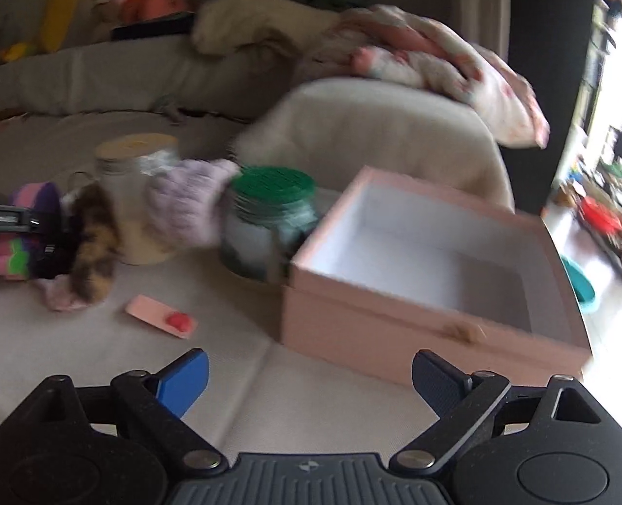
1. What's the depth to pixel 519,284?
33.6 cm.
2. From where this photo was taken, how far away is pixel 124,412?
7.2 cm.
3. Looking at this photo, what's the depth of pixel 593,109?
241.6 cm.
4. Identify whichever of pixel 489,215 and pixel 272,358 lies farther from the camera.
Pixel 489,215.
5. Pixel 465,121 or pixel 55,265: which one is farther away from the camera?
Pixel 465,121.
